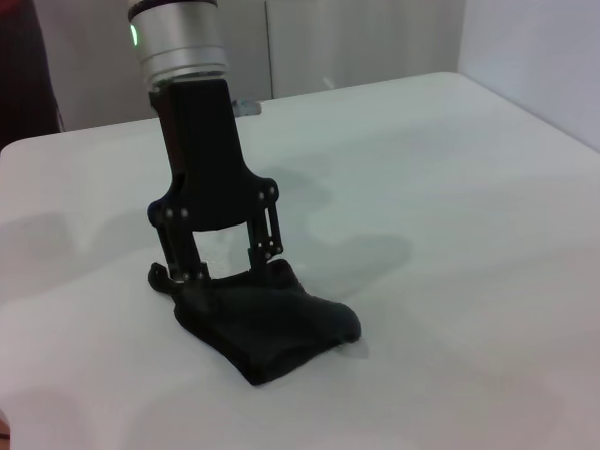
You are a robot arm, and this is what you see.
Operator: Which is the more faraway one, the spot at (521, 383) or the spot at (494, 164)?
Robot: Between the spot at (521, 383) and the spot at (494, 164), the one lying at greater depth is the spot at (494, 164).
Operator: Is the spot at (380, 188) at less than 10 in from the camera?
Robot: no
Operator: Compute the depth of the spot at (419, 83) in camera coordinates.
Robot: In camera coordinates, the spot at (419, 83) has a depth of 32 in.
